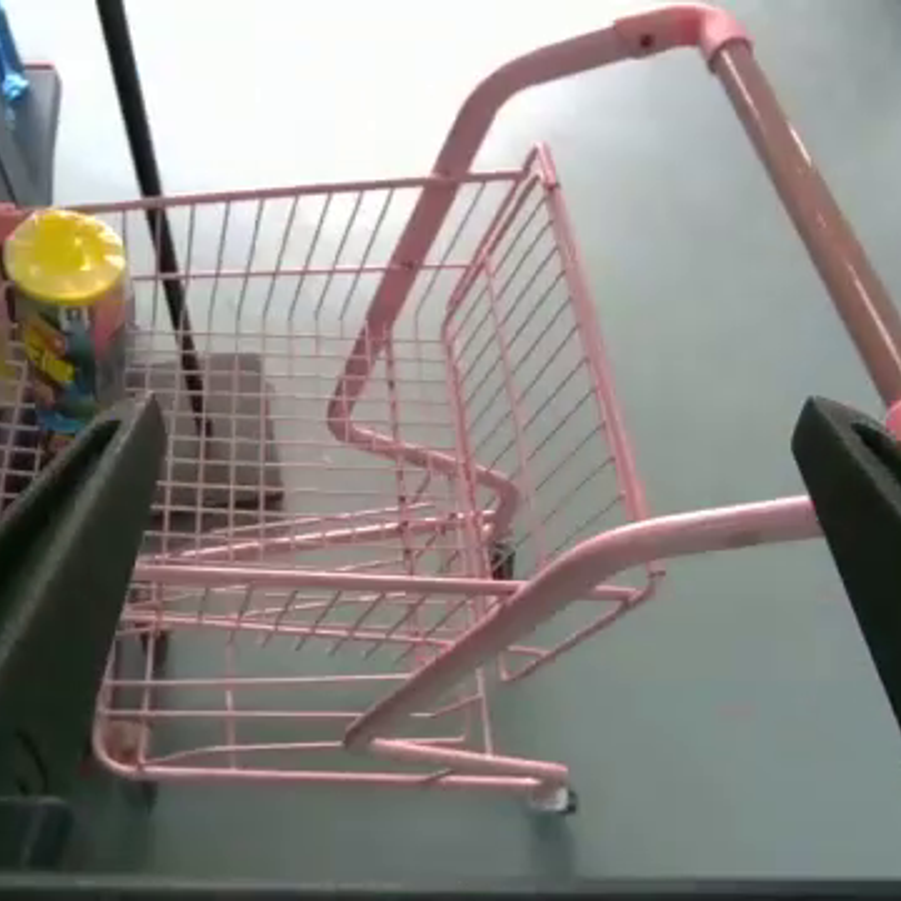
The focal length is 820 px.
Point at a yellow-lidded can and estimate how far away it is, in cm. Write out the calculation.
Location: (61, 246)
Endpoints: (21, 336), (126, 313)
Span in pixels = sqrt((126 - 21)**2 + (336 - 313)**2) = 107 px
Actual span ~ 6.9 cm
Distance from the camera = focal length * actual span / span in pixels = 820 * 6.9 / 107 = 52.9 cm
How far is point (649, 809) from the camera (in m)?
1.194
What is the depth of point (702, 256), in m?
1.818
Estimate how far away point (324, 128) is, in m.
1.901
